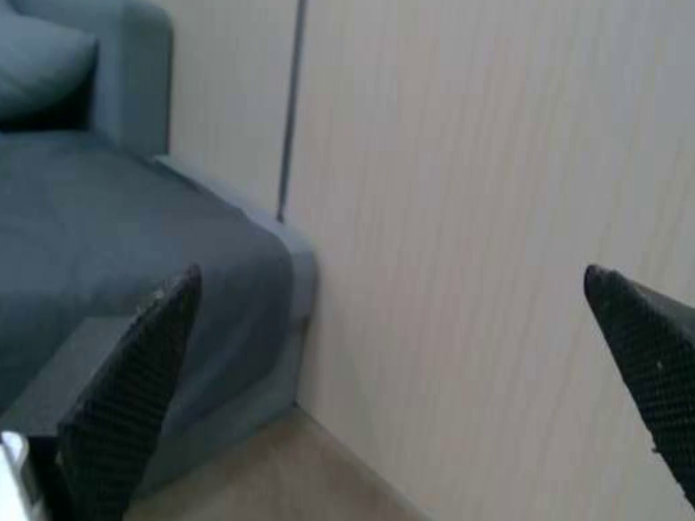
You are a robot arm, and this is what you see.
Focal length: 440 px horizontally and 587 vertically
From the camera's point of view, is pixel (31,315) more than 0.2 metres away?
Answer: Yes.
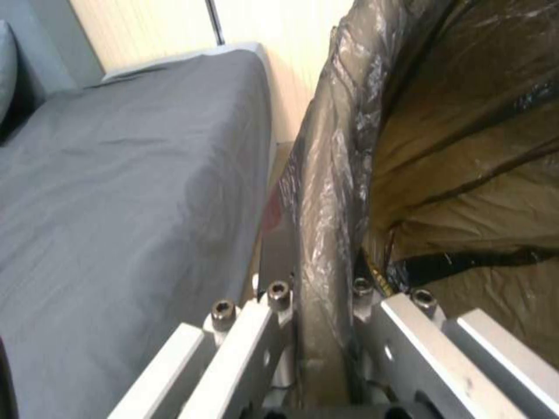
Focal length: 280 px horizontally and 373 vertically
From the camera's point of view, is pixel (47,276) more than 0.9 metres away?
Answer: No.
